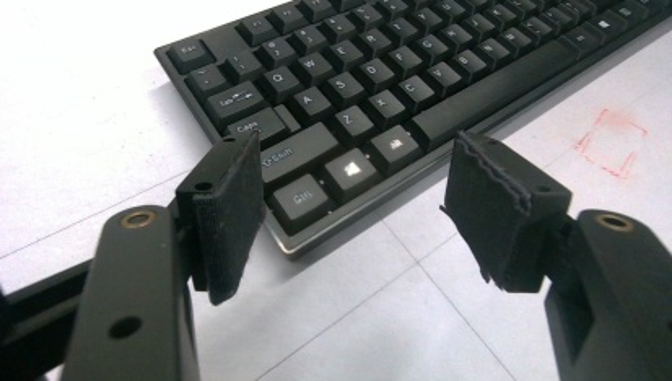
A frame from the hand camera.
depth to the faint red square @ (612, 142):
18.7 centimetres.
the spot at pixel (36, 350) camera range:
6.0 centimetres.
depth of the spot at pixel (327, 194):
14.3 centimetres.
